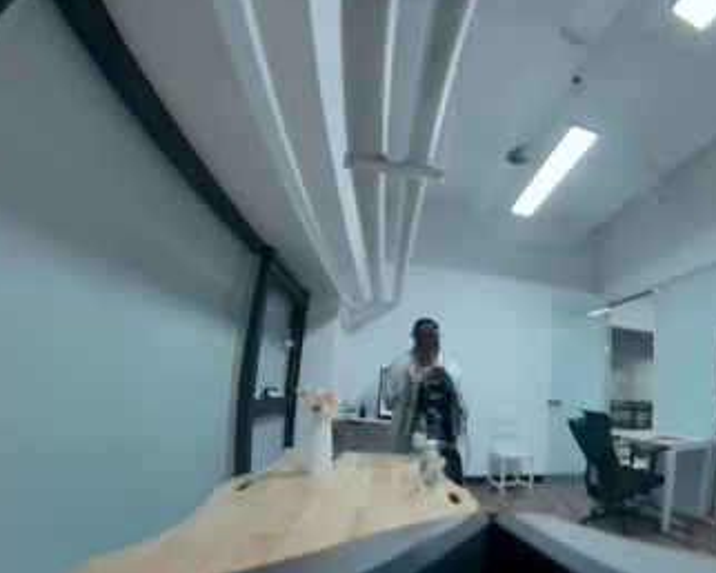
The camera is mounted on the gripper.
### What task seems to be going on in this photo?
Unclear, perhaps handling tabletop items

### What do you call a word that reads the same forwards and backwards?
A palindrome

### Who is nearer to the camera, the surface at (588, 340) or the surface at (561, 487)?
surface at (561, 487)

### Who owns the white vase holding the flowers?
The photo can't show who owns the vase.

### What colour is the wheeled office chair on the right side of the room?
Black

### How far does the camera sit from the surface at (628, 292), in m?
3.54

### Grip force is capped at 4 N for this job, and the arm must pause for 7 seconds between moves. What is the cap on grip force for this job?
4 N

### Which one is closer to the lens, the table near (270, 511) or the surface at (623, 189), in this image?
table near (270, 511)

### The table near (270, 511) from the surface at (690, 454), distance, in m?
3.44

